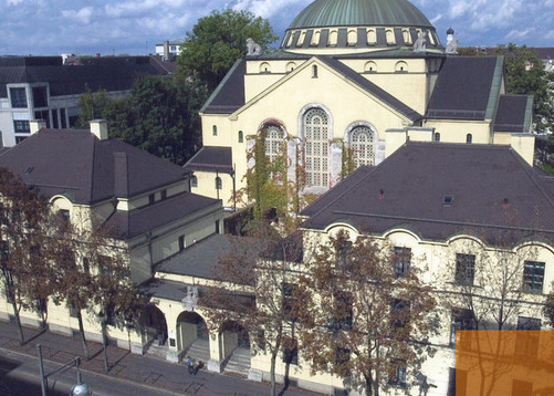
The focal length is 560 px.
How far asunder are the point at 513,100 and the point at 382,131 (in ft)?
49.4

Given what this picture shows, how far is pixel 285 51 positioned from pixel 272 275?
40.5 metres

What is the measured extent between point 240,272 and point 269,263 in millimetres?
1810

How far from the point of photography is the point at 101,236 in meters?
33.0

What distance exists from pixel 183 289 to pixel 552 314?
21.1 m

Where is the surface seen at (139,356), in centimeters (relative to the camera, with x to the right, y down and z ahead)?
(-880, 1019, 3605)

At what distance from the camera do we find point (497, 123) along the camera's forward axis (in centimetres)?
5210

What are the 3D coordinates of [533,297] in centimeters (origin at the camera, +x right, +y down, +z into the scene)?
(1208, 466, 2642)

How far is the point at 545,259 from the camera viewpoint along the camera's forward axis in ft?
85.0

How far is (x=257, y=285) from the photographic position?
29958 millimetres

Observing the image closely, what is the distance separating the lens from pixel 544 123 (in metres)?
74.6

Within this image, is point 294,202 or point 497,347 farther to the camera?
point 294,202

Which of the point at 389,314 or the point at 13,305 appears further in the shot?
the point at 13,305

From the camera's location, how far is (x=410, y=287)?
25179 millimetres

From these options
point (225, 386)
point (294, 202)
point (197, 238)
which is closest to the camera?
point (225, 386)

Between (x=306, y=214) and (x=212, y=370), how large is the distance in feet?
37.2

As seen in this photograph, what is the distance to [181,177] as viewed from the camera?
141 ft

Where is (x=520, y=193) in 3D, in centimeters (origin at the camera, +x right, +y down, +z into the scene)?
(1233, -25, 2850)

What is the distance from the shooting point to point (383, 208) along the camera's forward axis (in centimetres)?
2989

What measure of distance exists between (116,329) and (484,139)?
114 ft

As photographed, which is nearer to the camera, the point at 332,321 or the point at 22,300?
the point at 332,321

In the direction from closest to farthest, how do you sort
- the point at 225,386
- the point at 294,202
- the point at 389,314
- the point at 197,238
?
the point at 389,314
the point at 225,386
the point at 197,238
the point at 294,202

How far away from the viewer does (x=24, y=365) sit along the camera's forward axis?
117 ft
